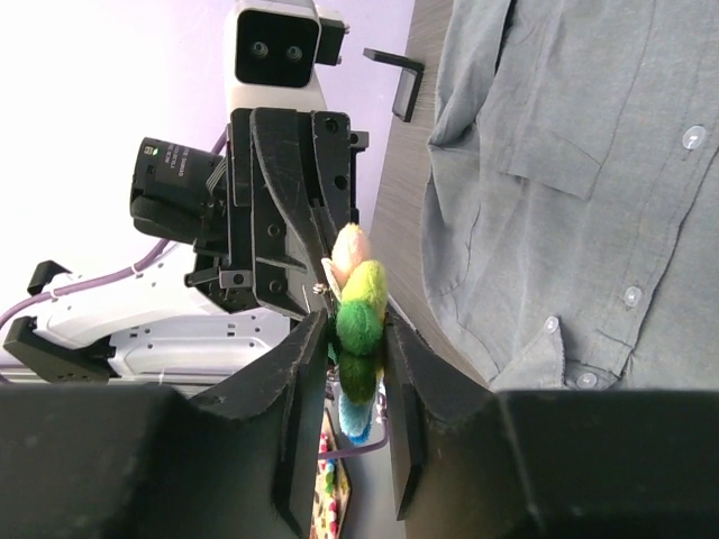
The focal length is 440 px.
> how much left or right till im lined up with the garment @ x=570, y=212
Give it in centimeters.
14.4 cm right
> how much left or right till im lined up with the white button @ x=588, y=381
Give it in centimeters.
13.7 cm right
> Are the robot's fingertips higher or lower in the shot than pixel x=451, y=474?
higher
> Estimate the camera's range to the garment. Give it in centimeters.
29.6 cm
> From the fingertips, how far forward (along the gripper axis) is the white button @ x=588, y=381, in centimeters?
3.3 cm
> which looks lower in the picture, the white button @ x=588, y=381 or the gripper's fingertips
the white button @ x=588, y=381
